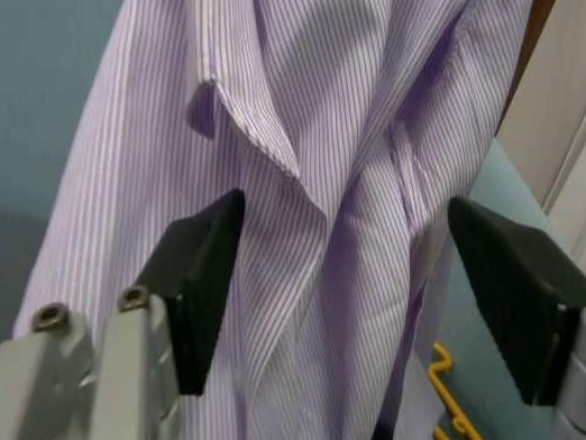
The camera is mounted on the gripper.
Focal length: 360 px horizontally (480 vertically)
Operator: Estimate how far the surface at (x=37, y=182) lies from the surface at (x=19, y=128) in the physical scene. [meters] Number only.
Robot: 0.056
Operator: depth of the surface at (x=37, y=182)
[meters] Number only.
Robot: 0.504
Operator: Please tell me the depth of the surface at (x=46, y=14) as seen from the camera. [meters] Number only.
Robot: 0.456
